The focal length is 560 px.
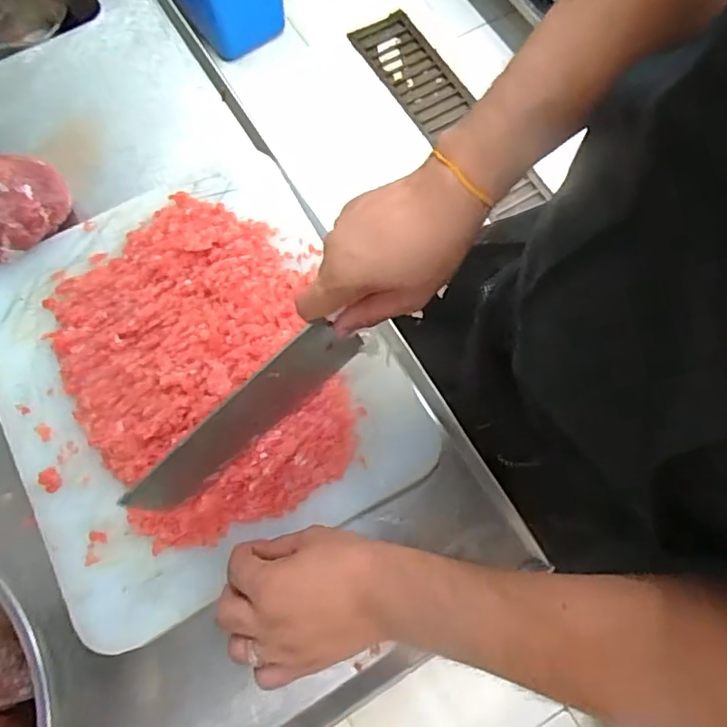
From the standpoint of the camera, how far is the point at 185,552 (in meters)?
0.48

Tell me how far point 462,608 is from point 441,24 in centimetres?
188.5

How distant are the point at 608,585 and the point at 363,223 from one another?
0.27m

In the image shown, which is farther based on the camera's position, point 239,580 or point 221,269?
point 221,269

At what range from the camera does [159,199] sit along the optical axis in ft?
1.89

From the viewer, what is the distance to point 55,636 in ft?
1.58

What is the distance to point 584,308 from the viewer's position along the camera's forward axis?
12.00 inches

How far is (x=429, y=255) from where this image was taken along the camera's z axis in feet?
1.19

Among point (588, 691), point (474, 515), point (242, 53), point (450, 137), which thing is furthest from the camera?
point (242, 53)

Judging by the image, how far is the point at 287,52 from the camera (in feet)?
5.83

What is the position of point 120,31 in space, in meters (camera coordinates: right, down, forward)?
(-0.291, -0.398, 0.674)

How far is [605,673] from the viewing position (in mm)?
298

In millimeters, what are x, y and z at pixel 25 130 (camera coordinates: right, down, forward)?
(-378, -260, 630)

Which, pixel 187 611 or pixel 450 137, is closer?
pixel 450 137

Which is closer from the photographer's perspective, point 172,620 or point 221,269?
point 172,620

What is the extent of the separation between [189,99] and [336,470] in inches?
18.09

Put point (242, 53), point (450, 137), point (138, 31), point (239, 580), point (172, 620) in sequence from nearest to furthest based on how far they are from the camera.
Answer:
point (450, 137) < point (239, 580) < point (172, 620) < point (138, 31) < point (242, 53)

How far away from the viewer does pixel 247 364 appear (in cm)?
49.8

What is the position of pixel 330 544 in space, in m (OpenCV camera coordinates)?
(-0.024, 0.130, 0.403)

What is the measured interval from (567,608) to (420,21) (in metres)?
1.94

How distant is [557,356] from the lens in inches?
13.58

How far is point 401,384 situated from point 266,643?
0.790ft

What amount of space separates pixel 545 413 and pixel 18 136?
63.9 cm
